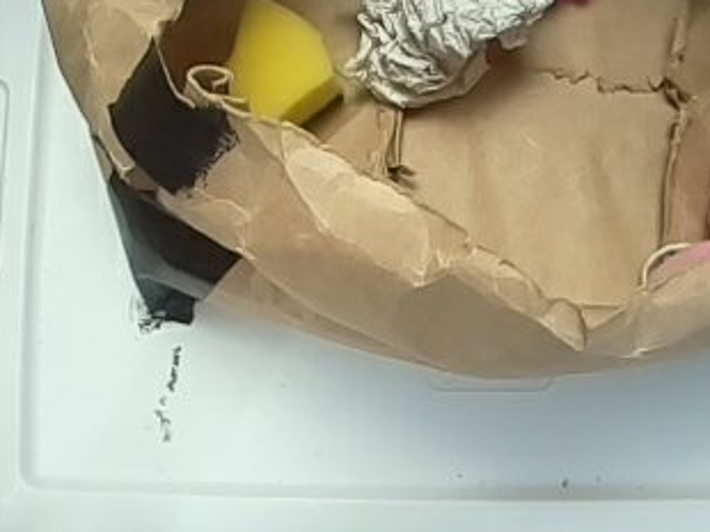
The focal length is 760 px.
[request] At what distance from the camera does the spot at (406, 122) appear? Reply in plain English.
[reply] That's 29.5 centimetres.
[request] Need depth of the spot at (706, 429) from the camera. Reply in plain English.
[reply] The depth is 26.9 centimetres.
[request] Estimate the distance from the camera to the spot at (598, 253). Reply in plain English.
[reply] Somewhere near 28.3 centimetres.
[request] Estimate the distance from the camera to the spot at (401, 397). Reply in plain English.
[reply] It's roughly 27.4 centimetres from the lens.
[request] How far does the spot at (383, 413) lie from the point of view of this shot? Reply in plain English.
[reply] Close to 27.3 centimetres.
